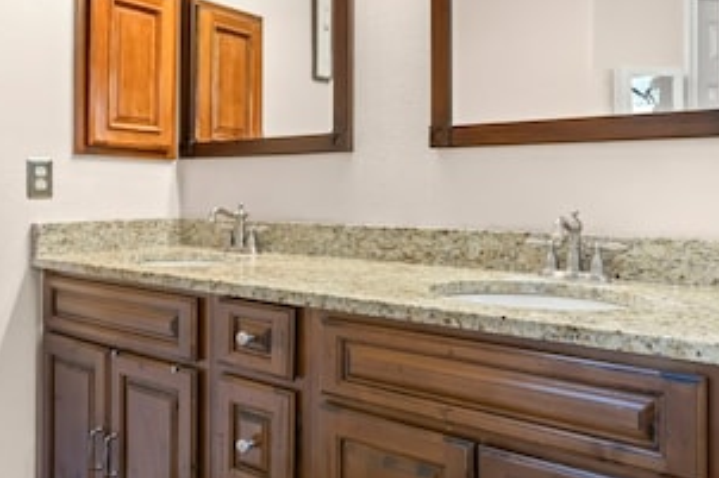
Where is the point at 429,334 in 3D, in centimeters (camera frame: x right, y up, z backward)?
(11, -15, -116)

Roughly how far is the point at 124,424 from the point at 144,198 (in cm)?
79

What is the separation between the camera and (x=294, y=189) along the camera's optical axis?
2.07 metres

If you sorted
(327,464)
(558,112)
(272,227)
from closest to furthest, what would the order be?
(327,464), (558,112), (272,227)

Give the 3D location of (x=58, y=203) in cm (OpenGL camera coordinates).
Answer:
(-87, 11, -197)

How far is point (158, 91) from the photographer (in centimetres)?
220

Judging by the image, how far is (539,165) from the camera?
64.7 inches

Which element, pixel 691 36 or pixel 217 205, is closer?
pixel 691 36

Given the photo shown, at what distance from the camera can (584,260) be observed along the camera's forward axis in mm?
1550

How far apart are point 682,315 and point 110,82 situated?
1666 millimetres

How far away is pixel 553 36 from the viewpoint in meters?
1.63

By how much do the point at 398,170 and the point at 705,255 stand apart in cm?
76

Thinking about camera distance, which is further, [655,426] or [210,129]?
[210,129]

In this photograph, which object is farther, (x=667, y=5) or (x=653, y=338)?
(x=667, y=5)

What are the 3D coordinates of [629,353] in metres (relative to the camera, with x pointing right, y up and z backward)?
(0.37, -0.15, -0.98)

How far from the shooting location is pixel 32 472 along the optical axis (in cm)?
196

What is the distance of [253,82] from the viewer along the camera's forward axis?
2128 millimetres

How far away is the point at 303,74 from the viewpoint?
202cm

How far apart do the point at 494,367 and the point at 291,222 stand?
109cm

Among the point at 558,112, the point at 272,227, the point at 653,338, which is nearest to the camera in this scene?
the point at 653,338

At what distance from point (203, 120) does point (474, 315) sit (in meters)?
1.44

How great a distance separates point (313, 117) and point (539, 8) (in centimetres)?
70

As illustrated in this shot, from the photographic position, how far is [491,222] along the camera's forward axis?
1713mm
